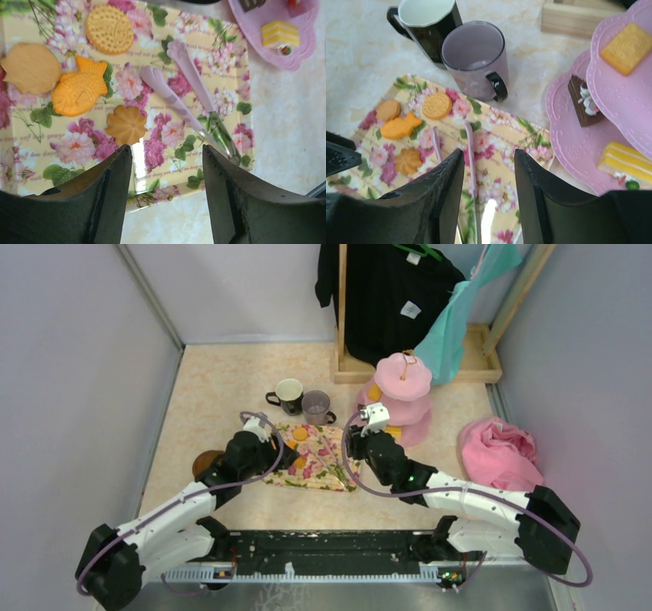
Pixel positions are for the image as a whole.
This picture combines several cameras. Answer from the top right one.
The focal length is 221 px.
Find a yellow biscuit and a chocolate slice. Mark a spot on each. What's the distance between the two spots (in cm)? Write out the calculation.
Yellow biscuit: pixel (628, 47), depth ≈ 21.8 cm
Chocolate slice: pixel (582, 99), depth ≈ 28.9 cm
Offset in the image plane ≈ 4.9 cm
Depth offset = 28.9 - 21.8 = 7.1 cm
Straight-line distance = sqrt(offset in the image plane^2 + depth offset^2) = sqrt(4.9^2 + 7.1^2) = 8.6 cm
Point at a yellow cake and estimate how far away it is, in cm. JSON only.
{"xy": [632, 163], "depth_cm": 25.4}
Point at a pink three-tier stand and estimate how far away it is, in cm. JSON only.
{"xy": [581, 137], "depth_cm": 30.3}
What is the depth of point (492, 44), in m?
0.318
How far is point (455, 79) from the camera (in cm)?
31.2
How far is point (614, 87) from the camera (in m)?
0.208
